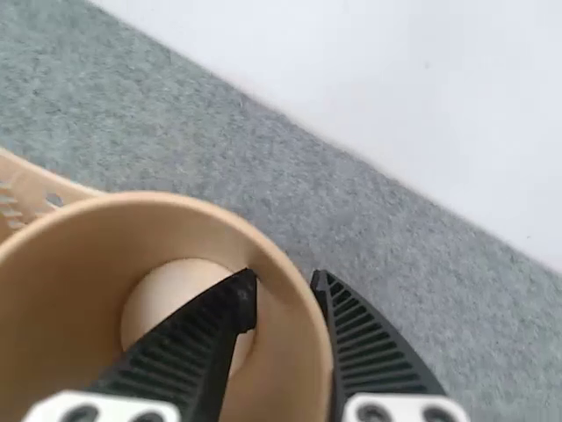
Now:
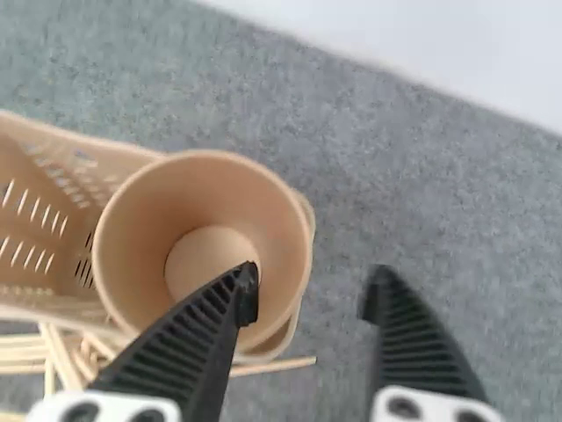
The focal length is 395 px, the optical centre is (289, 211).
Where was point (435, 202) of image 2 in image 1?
[396, 298]
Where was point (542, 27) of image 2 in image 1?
[511, 153]
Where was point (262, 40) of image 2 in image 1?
[253, 112]
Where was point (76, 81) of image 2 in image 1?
[56, 118]
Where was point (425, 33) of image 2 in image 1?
[406, 138]
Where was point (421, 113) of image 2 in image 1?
[392, 208]
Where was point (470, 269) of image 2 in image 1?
hidden
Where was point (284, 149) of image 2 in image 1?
[257, 222]
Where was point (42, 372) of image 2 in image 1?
out of view
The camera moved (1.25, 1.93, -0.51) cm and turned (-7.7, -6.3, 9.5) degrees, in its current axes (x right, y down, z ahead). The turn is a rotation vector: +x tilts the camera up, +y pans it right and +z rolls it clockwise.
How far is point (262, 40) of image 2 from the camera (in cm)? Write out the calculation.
Same point in image 1: (253, 112)
Lens distortion: small
Corrected for the turn = (253, 112) rotated by (7.7, 6.3, -9.5) degrees = (275, 58)
Parallax in y = 58 - 40 = 18 px
Pixels from centre = 58 - 211 = -153 px
Depth = (focal length × move down - pixels from centre × move ahead) / parallax = (395 × 1.93 - (-153) × (-0.51)) / 18 = (762.35 - 78.03) / 18 = 684.32 / 18 = 38.0 cm
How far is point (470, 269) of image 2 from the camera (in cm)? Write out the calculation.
Same point in image 1: hidden, so can't triangulate
Depth by eye ≈ 36.7 cm
